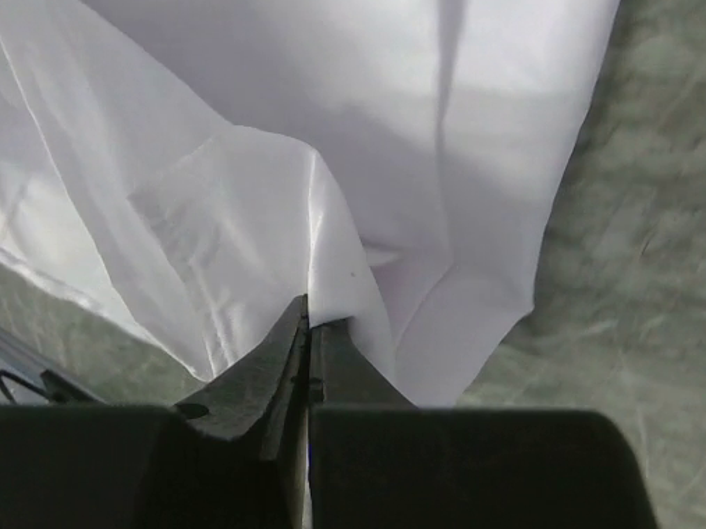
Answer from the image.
Depth-wise, which is further back, the spot at x=545, y=323 or the spot at x=669, y=293? the spot at x=545, y=323
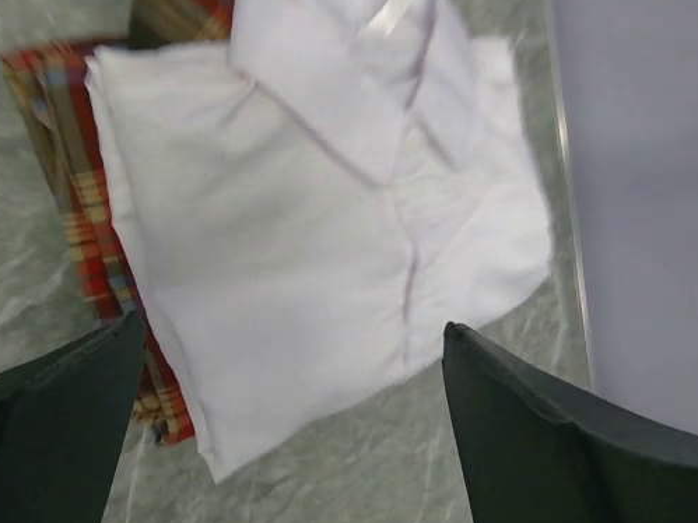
Depth-wise, which is further back, the spot at x=231, y=428 or the spot at x=642, y=484? the spot at x=231, y=428
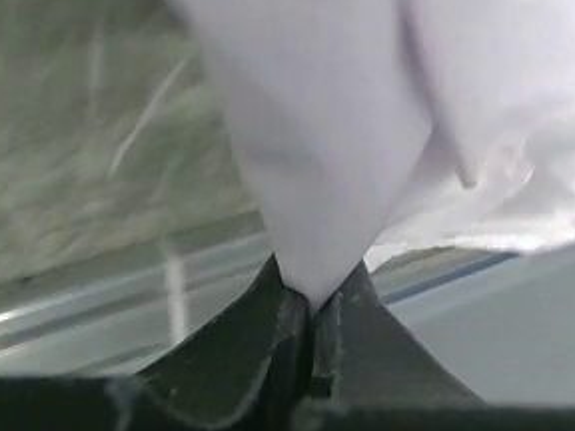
Depth-wise, which is further back, the spot at x=370, y=354 or the cloth located at x=320, y=30? the cloth located at x=320, y=30
